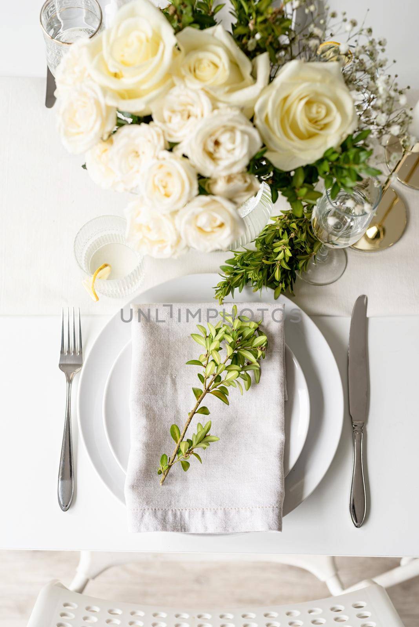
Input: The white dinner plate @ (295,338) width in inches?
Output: about 10.6 inches
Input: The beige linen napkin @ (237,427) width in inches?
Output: about 5.9 inches
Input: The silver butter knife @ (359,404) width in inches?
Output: about 0.7 inches
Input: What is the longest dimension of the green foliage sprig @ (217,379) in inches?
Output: about 7.0 inches
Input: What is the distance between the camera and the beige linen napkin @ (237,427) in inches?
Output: about 26.6 inches
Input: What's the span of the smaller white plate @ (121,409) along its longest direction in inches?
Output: about 8.2 inches
